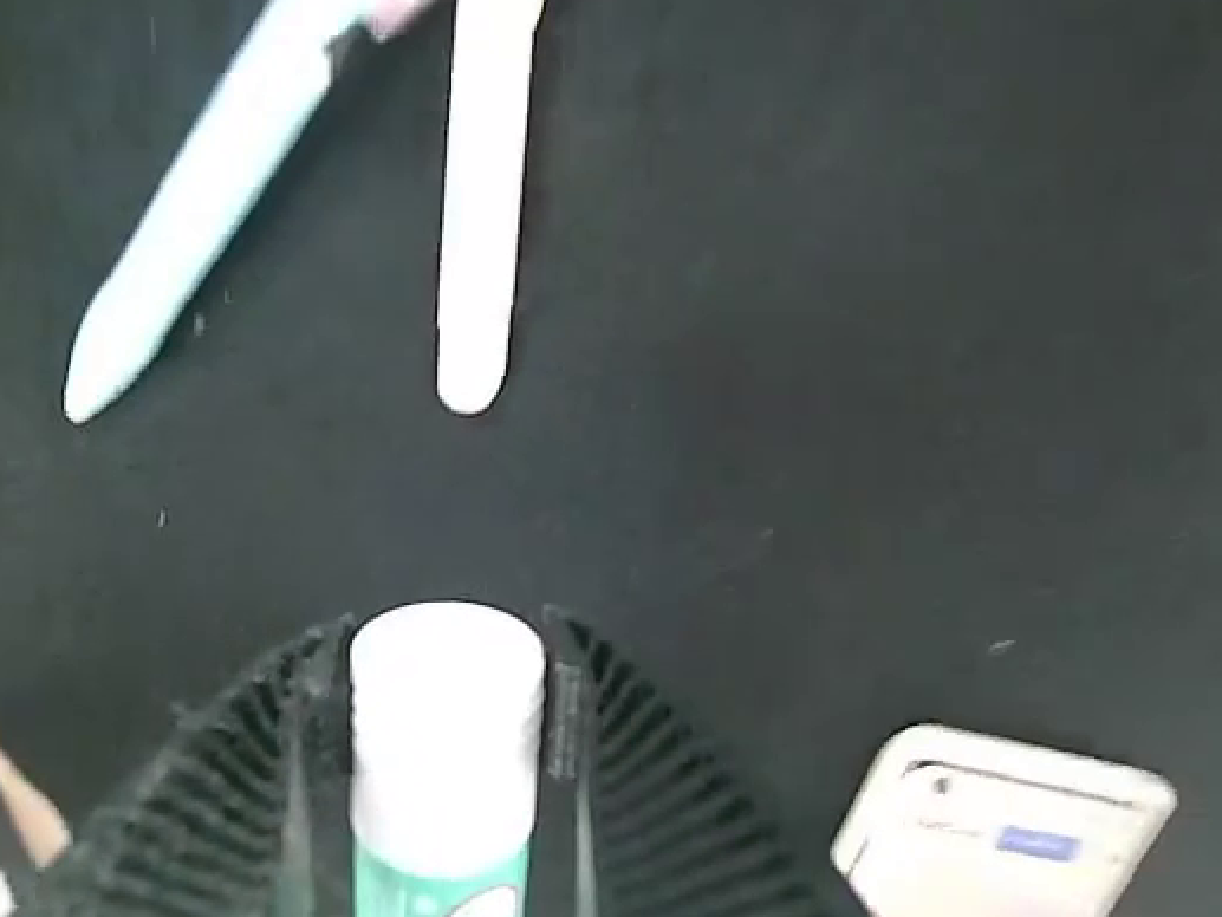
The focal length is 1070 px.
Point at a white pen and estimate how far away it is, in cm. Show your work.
Position in the image: (497, 8)
Endpoints: (445, 183), (520, 189)
Span in pixels = √((520 − 445)² + (189 − 183)²) = 75 px
Physical span ≈ 1.3 cm
Distance = focal length × physical span / span in pixels = 1070 × 1.3 / 75 = 18.5 cm
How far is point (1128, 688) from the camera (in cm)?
24.3
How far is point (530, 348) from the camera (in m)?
0.196
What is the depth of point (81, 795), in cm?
21.4
